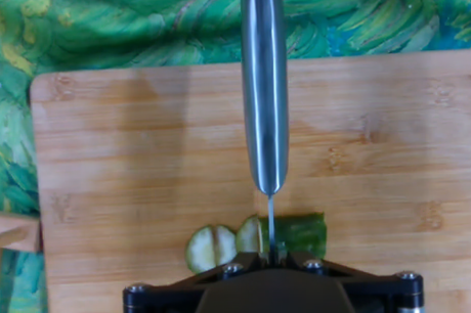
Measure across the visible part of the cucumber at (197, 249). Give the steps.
Real size ≈ 1.8 cm
Edge pixels: (187, 251), (214, 248)
Size in the image = sqrt((214 - 187)^2 + (251 - 248)^2) = 27 px
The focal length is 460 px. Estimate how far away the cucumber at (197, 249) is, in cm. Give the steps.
Depth = focal length * real size / size in the image = 460 * 1.8 / 27 = 30.7 cm
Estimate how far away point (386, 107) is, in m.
0.30
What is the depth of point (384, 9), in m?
0.31
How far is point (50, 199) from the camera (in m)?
0.31
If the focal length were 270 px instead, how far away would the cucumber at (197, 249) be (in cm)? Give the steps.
Depth = focal length * real size / size in the image = 270 * 1.8 / 27 = 18.0 cm
